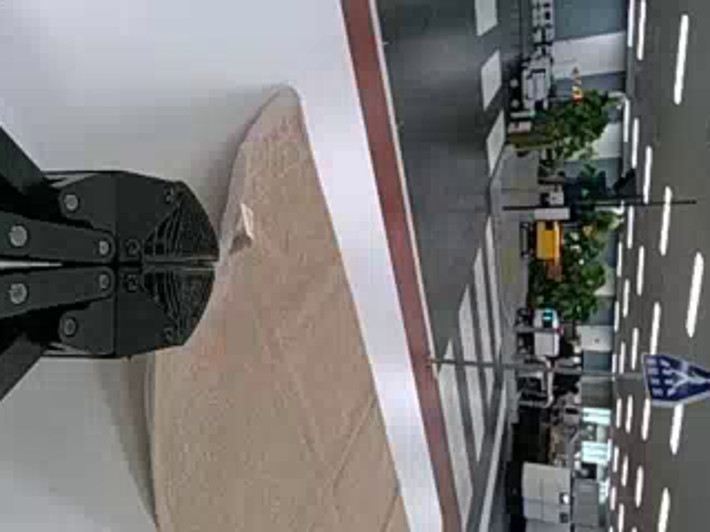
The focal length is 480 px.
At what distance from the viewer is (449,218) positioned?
455.0cm

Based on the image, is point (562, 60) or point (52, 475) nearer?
point (52, 475)

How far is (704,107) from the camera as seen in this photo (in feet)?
19.096

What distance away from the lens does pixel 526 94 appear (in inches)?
338.42

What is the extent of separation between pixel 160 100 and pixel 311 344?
0.267 metres

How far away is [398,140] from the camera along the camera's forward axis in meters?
3.272

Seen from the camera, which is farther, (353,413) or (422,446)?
(422,446)

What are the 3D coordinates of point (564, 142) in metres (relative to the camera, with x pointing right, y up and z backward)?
(3.700, 2.173, -8.269)

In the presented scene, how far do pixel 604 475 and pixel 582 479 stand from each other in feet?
1.570

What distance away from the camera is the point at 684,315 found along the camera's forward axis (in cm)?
686.8

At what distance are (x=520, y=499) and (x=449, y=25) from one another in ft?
23.392

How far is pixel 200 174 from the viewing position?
1.206 feet

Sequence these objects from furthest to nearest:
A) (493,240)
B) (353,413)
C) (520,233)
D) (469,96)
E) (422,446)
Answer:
(520,233) > (493,240) > (469,96) > (422,446) > (353,413)

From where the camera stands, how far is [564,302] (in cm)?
1012.2

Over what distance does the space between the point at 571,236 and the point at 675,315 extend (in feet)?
14.774

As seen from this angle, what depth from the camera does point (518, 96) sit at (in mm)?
8738

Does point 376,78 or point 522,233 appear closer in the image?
point 376,78

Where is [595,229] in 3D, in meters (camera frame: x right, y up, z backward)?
(6.109, 0.929, -11.869)

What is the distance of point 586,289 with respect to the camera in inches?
401.87

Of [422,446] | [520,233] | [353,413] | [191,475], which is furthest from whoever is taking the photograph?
[520,233]

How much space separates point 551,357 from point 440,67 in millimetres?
5697

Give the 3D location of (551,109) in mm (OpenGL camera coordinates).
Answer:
(3615, 2880, -8632)

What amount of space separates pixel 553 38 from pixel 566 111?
5.168 metres
